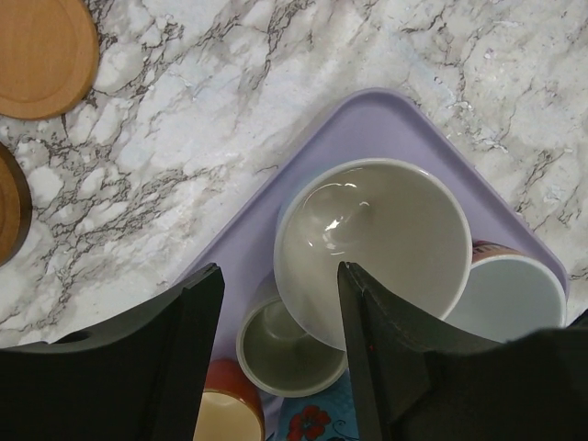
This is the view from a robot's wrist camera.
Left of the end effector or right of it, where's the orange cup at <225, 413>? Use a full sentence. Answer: To grasp the orange cup at <225, 413>, the jaws have to slide left.
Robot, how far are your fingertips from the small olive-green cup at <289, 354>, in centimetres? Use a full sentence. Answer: Measured at the fingertips, my distance to the small olive-green cup at <289, 354> is 12.0 cm.
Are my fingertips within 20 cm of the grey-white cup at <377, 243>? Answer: yes
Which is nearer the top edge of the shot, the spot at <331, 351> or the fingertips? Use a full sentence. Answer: The fingertips are nearer the top of the shot than the spot at <331, 351>.
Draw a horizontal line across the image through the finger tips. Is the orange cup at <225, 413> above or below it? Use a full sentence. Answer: In the image, the orange cup at <225, 413> is below the finger tips.
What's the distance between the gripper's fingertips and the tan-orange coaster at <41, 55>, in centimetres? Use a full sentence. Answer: From the end effector fingertips to the tan-orange coaster at <41, 55> it is 20.2 cm.
